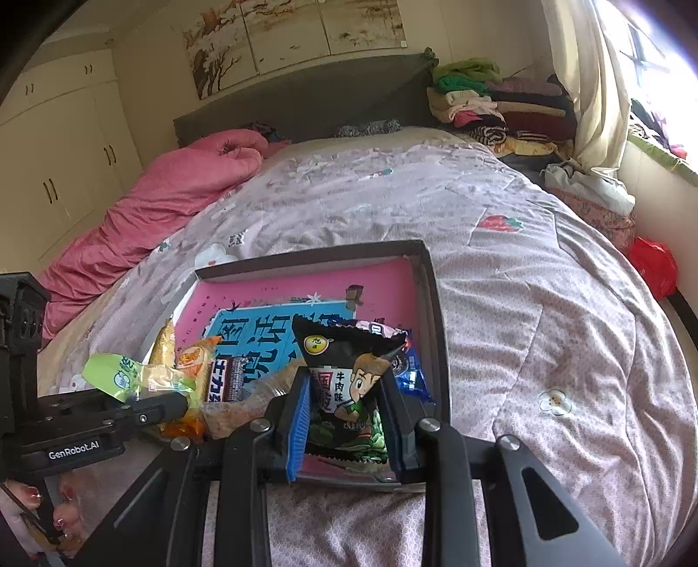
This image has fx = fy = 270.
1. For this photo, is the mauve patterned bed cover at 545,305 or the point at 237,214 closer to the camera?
the mauve patterned bed cover at 545,305
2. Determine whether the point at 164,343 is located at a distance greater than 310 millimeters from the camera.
no
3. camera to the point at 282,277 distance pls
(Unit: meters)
0.316 meters
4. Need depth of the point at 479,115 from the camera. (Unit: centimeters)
107.4 centimeters
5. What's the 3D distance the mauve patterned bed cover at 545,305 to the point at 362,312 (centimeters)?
17.7 centimeters
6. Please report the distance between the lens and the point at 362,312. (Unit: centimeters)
24.4 centimeters
